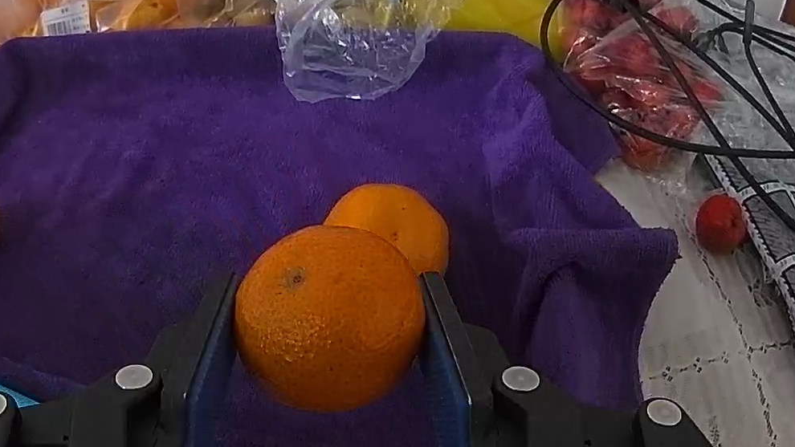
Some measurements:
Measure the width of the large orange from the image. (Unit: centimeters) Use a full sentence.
The large orange has a width of 3.8 cm.

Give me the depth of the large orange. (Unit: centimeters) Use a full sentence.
The camera sees the large orange at a depth of 8.8 cm.

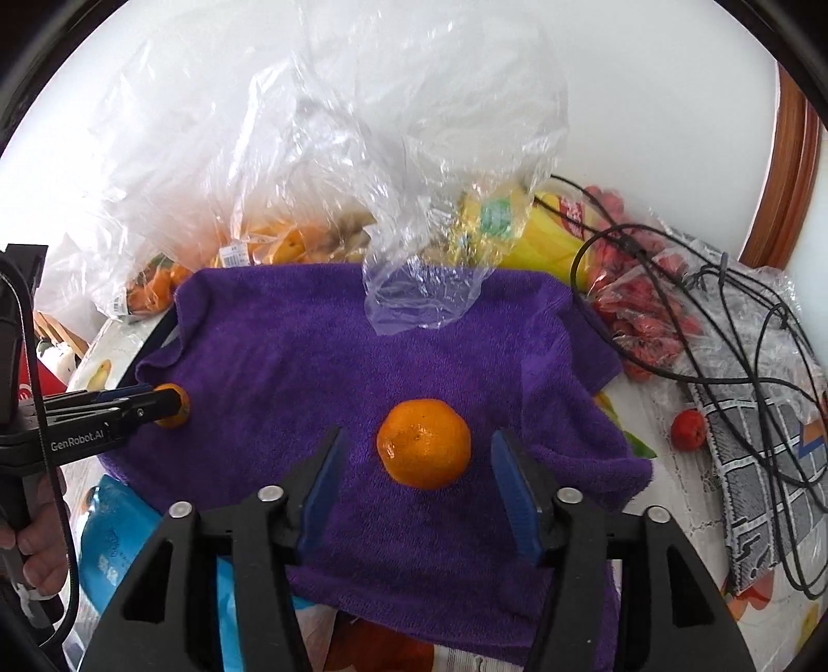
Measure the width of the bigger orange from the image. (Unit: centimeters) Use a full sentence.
The bigger orange has a width of 4.2 cm.

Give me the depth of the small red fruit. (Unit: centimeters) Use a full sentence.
The camera sees the small red fruit at a depth of 13.9 cm.

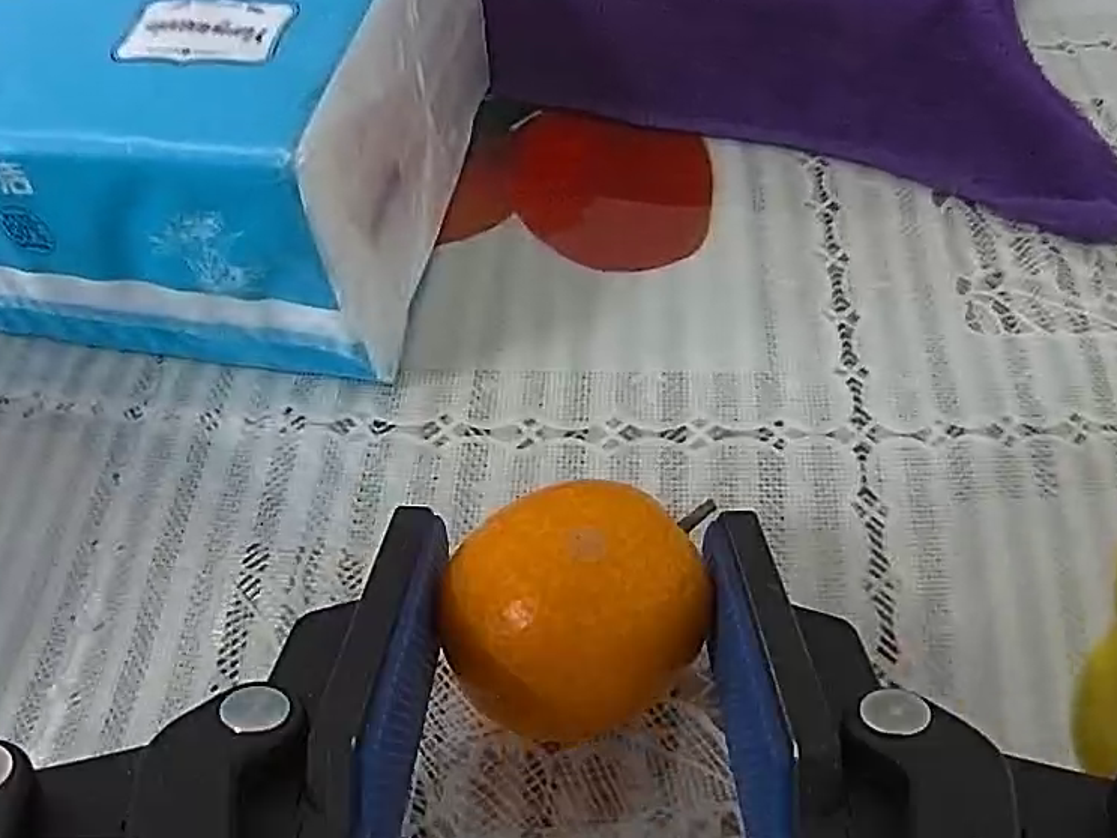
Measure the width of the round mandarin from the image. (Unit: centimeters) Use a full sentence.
The round mandarin has a width of 3.1 cm.

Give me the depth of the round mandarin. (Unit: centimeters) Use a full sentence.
The camera sees the round mandarin at a depth of 9.5 cm.

